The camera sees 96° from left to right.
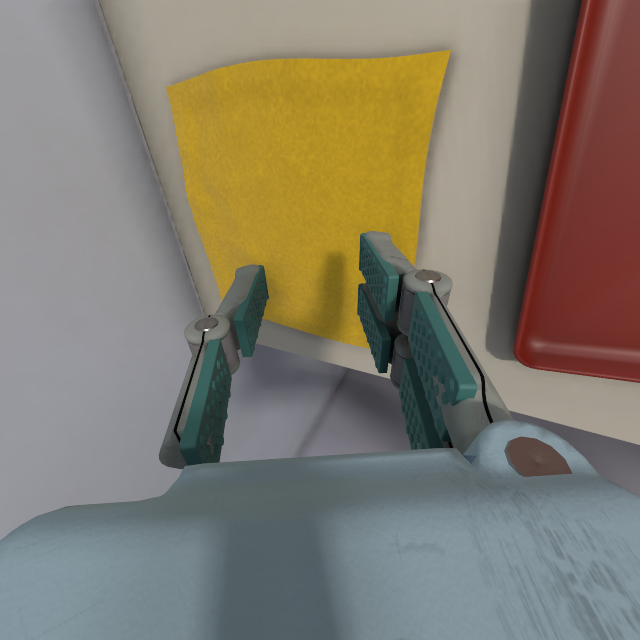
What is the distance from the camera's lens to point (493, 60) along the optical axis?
131mm

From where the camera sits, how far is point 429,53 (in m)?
0.135

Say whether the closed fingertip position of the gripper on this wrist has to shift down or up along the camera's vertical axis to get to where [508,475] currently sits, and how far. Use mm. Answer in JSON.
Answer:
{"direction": "down", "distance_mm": 32}

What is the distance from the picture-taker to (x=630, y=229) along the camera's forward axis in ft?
0.453

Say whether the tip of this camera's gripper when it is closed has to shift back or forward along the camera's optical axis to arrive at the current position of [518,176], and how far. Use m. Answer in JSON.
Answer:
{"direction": "forward", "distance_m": 0.018}

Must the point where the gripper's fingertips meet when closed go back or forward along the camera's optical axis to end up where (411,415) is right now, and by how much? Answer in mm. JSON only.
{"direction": "back", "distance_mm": 43}

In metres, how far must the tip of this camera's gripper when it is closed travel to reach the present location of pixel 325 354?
0.157

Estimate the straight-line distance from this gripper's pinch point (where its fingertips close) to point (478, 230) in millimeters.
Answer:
112

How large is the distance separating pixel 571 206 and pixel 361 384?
0.764 meters

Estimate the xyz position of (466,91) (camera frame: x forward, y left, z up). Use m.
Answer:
(0.140, -0.072, 0.112)

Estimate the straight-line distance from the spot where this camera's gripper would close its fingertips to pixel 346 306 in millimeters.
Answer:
107

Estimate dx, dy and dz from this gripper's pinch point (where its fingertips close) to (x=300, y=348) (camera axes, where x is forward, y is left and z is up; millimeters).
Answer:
(161, 17, -40)

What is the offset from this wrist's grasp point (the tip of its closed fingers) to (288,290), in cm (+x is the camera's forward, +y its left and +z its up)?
(12.2, 2.5, 1.5)

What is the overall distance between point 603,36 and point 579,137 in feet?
0.112

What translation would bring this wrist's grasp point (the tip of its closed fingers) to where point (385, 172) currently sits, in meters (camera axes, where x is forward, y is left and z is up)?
(0.041, -0.042, 0.077)

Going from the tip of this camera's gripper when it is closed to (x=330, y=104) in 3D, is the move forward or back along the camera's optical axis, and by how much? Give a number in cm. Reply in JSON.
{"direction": "forward", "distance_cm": 3.5}

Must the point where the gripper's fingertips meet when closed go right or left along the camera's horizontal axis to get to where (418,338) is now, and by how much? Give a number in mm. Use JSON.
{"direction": "right", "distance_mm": 31}

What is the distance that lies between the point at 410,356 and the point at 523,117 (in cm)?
13.2

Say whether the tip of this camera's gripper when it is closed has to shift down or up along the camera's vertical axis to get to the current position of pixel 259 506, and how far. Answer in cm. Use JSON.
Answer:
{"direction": "down", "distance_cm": 3.4}

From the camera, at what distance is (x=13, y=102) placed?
17.1 cm
